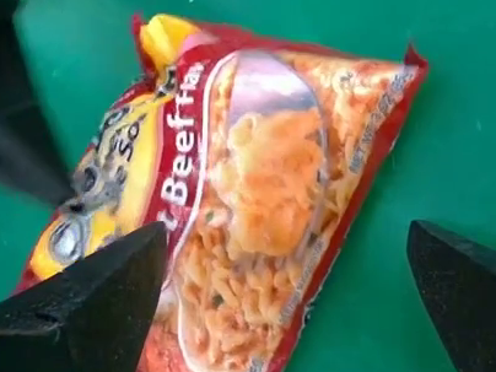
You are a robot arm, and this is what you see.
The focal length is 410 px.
Q1. The packet at (241, 146): how far in front of the fingers, along the direction the hand points?
A1. I'd say 0.7 inches.

Q2. What lateral and vertical jog brings the TCP onto the line toward the packet at (241, 146)?
A2. You'd go 0.6 inches to the left and 0.9 inches up.

